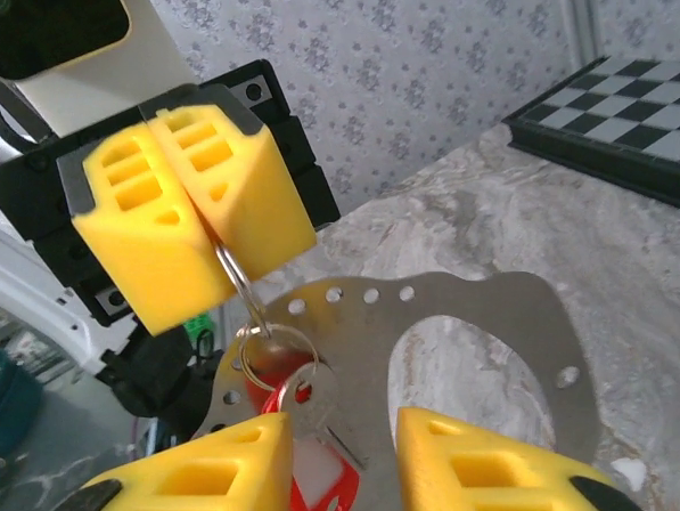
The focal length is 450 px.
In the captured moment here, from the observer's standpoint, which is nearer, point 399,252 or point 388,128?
point 399,252

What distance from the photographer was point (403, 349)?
1.520 ft

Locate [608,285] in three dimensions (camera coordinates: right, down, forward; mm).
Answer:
(247, 28, 406)

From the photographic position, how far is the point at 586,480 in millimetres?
62

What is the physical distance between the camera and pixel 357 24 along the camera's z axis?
66.2 centimetres

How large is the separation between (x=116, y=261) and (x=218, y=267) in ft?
0.08

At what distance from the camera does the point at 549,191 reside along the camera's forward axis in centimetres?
54.4

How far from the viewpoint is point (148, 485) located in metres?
0.06

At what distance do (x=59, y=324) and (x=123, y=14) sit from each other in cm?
35.8

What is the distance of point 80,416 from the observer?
0.65m

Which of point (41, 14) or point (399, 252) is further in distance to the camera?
point (399, 252)

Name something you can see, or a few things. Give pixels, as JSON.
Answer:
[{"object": "keyring", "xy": [245, 294]}]

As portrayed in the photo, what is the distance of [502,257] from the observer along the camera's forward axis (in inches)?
19.60

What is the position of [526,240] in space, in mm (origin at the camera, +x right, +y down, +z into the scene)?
(210, -17, 500)

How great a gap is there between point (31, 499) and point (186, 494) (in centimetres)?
67.1

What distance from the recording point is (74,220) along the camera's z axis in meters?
0.10

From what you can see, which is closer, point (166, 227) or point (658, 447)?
point (166, 227)

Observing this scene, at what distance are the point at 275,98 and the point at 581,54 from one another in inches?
31.09
